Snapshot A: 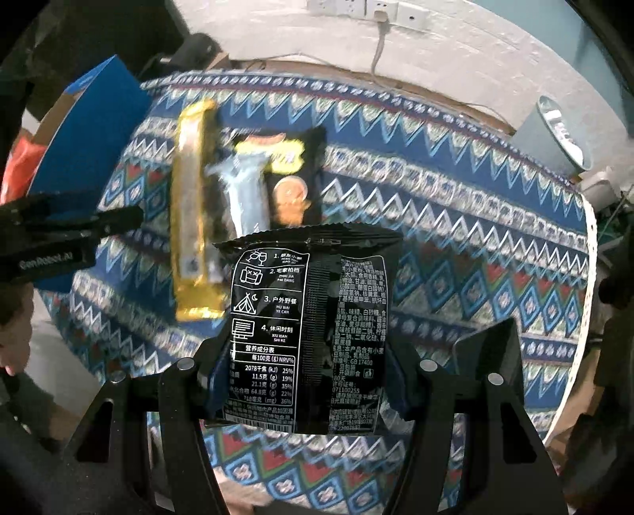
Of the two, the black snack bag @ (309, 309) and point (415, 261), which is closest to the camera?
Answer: The black snack bag @ (309, 309).
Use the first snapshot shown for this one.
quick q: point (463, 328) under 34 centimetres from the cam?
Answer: Yes.
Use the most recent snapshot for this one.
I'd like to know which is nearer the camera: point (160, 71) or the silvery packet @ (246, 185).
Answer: The silvery packet @ (246, 185).
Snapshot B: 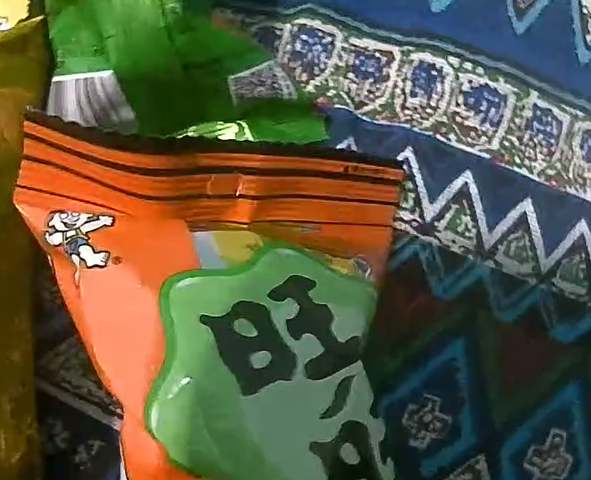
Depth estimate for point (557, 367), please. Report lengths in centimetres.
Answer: About 12.1 centimetres.
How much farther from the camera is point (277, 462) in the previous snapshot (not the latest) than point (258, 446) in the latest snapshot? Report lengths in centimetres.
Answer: 7.0 centimetres.
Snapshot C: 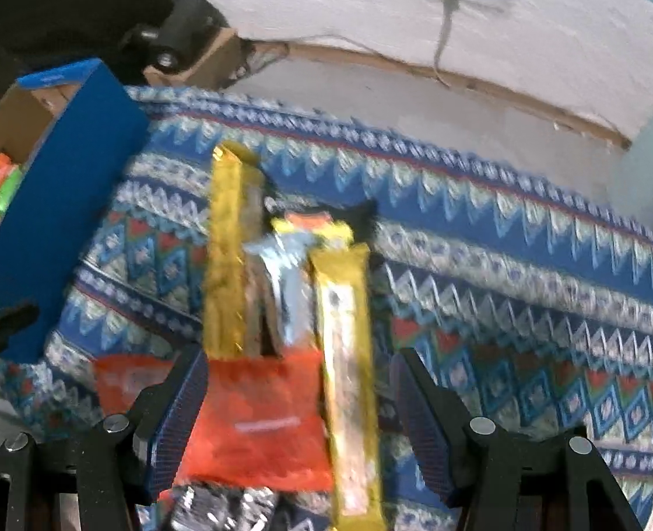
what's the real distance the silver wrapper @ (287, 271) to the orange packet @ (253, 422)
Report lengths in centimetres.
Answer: About 10.0 centimetres.
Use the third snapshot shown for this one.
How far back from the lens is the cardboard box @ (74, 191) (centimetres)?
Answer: About 28.3 centimetres.
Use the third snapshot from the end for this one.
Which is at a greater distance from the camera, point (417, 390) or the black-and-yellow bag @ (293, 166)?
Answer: The black-and-yellow bag @ (293, 166).
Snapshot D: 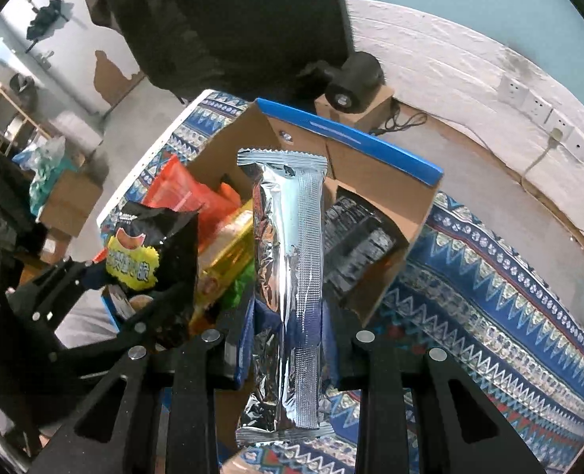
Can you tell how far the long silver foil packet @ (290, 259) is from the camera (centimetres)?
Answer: About 9.4 centimetres.
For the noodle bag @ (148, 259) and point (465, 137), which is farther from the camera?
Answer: Point (465, 137).
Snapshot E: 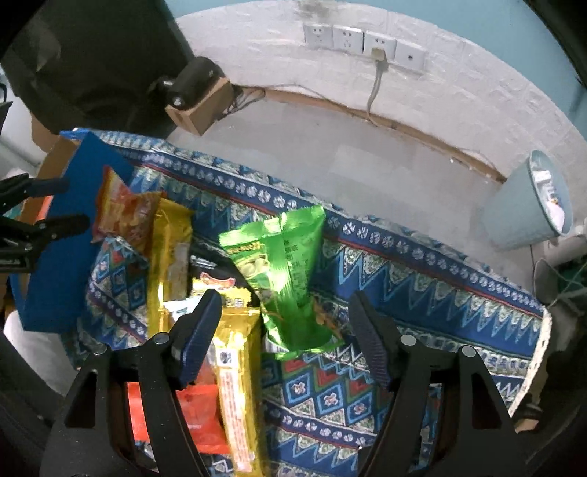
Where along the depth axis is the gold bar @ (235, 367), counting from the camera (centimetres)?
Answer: About 15.7 centimetres.
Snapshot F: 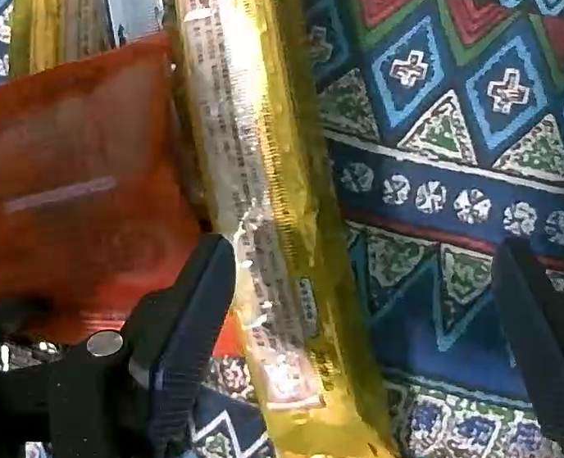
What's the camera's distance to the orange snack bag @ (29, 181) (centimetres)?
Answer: About 13.7 centimetres.
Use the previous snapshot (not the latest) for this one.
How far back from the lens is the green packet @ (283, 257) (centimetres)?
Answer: About 15.4 centimetres.
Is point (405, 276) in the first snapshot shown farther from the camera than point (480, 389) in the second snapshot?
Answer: Yes.
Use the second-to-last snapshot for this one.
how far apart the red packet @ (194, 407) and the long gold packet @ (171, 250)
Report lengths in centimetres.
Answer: About 15.0 centimetres.
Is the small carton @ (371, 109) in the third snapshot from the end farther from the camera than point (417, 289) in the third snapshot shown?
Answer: Yes.
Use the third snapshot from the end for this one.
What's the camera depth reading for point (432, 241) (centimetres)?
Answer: About 24.8 centimetres.
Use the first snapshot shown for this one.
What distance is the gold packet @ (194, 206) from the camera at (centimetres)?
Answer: About 18.2 centimetres.
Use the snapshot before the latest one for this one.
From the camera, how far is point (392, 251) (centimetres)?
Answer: About 18.5 centimetres.
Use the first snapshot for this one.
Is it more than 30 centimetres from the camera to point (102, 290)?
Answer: No.
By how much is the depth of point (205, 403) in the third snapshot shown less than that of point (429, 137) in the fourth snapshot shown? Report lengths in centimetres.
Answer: 50.6 centimetres.
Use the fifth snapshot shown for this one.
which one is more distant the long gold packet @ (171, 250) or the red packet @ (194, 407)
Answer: The long gold packet.
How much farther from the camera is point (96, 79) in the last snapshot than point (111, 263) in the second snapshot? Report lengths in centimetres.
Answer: 5.5 centimetres.
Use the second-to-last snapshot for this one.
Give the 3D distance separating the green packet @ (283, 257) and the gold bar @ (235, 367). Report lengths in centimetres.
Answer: About 9.9 centimetres.
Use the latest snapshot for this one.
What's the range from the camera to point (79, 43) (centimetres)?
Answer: About 16.8 centimetres.
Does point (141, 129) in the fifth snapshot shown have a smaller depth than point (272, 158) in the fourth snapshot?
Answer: No.
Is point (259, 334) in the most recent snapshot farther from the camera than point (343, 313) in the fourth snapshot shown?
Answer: Yes.
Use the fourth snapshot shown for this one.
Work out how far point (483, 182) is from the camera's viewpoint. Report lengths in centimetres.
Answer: About 59.8 centimetres.
